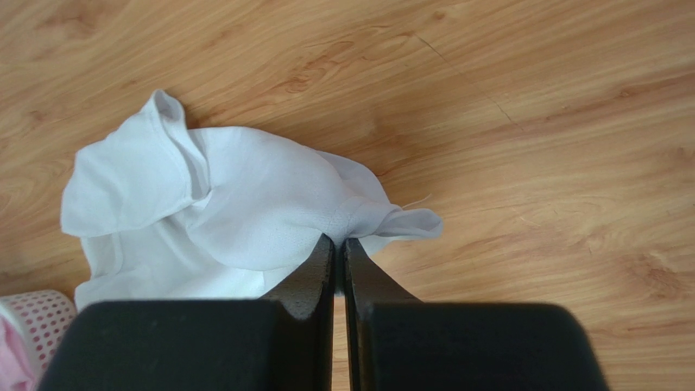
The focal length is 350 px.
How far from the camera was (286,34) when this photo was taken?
354 mm

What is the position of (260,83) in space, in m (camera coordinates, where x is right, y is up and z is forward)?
(-0.088, 0.118, 0.370)

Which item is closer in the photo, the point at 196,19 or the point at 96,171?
the point at 196,19

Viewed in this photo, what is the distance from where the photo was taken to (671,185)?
0.262 m

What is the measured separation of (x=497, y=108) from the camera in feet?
0.974

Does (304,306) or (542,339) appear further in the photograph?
(304,306)

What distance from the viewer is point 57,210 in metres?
0.500

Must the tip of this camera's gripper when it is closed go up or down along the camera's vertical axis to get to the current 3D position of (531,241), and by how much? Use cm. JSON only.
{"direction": "down", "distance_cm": 2.3}

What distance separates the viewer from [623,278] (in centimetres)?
27.8

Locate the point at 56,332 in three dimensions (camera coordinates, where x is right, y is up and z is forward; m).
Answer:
(-0.381, -0.183, 0.460)

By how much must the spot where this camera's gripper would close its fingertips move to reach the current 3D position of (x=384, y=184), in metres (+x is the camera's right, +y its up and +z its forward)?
(0.040, 0.026, 0.186)

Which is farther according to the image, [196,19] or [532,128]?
[196,19]

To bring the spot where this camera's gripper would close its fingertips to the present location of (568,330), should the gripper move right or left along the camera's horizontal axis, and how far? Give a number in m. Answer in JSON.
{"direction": "right", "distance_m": 0.021}

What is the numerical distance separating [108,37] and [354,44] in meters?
0.327

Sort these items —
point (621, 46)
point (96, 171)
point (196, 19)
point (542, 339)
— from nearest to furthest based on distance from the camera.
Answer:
point (542, 339) < point (621, 46) < point (196, 19) < point (96, 171)

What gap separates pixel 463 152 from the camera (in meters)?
0.309

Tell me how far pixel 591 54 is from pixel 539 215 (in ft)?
0.435

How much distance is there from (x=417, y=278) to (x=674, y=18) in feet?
0.920

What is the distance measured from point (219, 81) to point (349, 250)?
0.335 meters

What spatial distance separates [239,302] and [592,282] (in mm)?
336

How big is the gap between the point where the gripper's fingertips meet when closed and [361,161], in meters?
0.199

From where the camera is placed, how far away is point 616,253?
10.94 inches

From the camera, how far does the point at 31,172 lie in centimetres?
51.0

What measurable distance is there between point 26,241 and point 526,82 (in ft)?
2.293

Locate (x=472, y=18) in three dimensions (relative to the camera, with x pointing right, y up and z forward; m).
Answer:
(0.110, 0.150, 0.296)

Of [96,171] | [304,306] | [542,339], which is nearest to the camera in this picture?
[542,339]

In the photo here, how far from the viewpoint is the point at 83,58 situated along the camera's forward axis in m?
0.453
